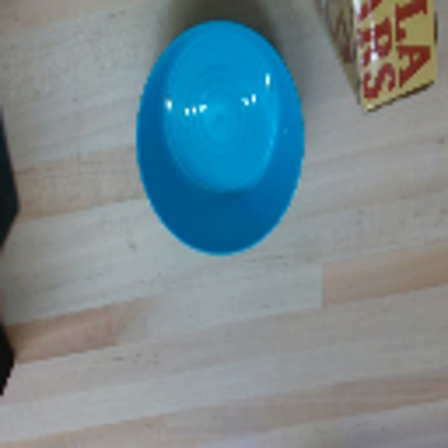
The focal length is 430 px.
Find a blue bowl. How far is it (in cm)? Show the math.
Location: (222, 131)
Edges: (138, 138), (302, 138)
Apparent span = 302 − 138 = 164 px
True span ≈ 12.1 cm
Depth = focal length × true span / apparent span = 430 × 12.1 / 164 = 31.7 cm
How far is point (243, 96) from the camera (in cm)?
33.3
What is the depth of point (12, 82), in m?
0.332
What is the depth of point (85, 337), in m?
0.403
